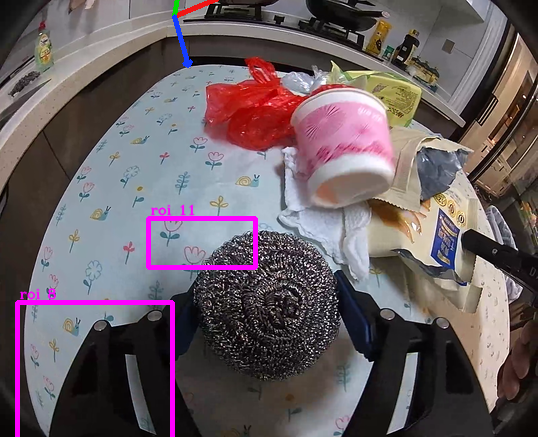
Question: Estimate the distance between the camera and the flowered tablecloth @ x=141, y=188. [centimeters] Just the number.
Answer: 15.4

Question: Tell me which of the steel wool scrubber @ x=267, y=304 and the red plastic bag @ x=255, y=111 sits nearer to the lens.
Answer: steel wool scrubber

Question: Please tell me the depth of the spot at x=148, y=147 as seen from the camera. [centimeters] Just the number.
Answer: 18.1

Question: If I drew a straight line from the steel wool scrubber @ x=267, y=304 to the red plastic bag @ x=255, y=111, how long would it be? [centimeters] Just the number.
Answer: 16.8

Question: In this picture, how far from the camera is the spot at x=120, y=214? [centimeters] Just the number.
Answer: 13.8

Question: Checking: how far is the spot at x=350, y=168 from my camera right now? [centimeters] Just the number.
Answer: 12.0

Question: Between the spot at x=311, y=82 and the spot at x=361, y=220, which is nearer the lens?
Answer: spot at x=361, y=220

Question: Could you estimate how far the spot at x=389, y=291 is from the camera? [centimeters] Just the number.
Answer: 14.1

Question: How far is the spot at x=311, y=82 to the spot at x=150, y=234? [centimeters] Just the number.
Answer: 31.9

